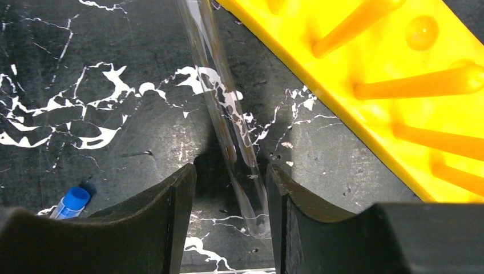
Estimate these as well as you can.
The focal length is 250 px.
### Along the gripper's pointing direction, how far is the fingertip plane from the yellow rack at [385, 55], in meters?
0.031

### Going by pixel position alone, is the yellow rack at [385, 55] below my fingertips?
no

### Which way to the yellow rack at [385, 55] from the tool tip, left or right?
right

